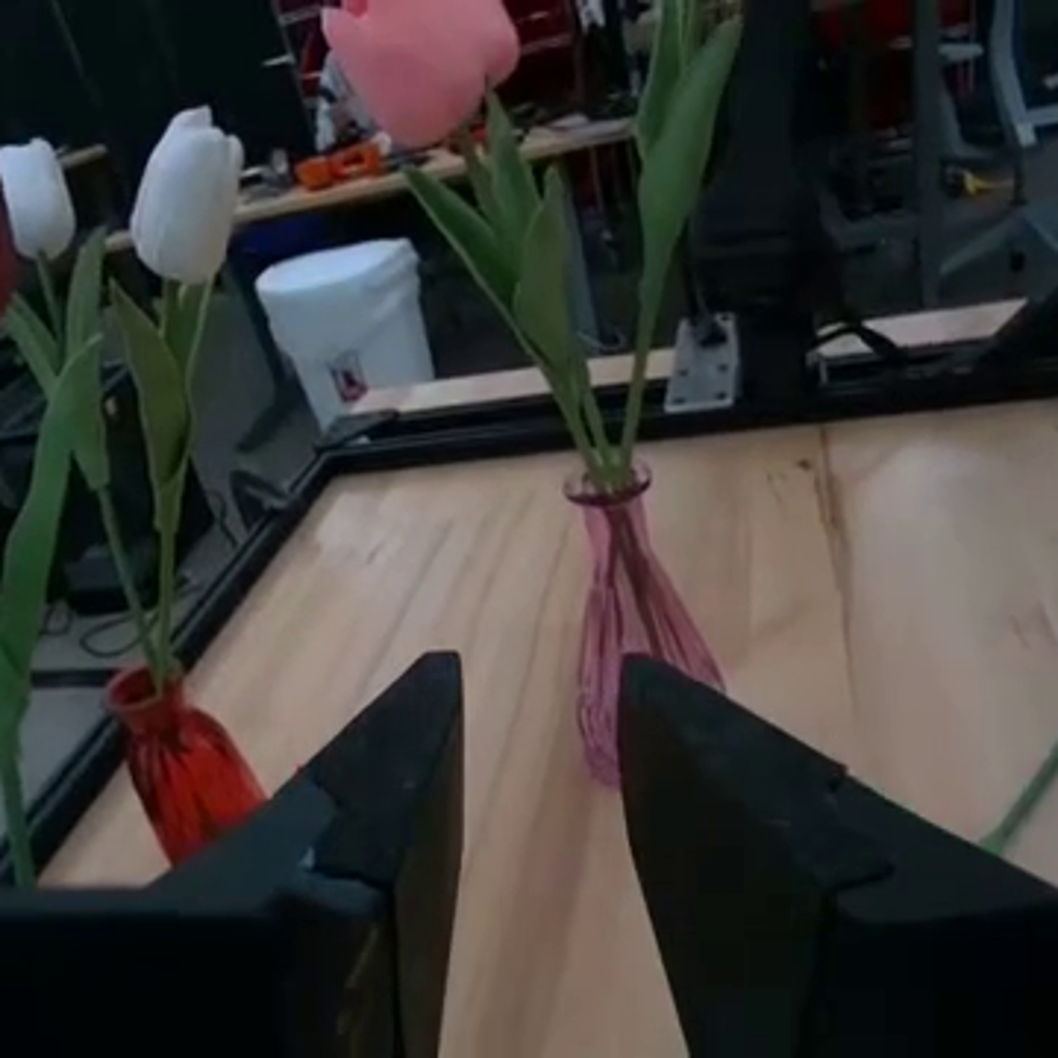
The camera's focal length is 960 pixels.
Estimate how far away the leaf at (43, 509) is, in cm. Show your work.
Real size ≈ 8.4 cm
Endpoints: (5, 654), (87, 344)
Apparent size = √((87 − 5)² + (654 − 344)²) = 321 px
Depth = focal length × real size / apparent size = 960 × 8.4 / 321 = 25.1 cm
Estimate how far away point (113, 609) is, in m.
2.46
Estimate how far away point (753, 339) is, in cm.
69.1
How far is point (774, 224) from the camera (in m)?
0.61
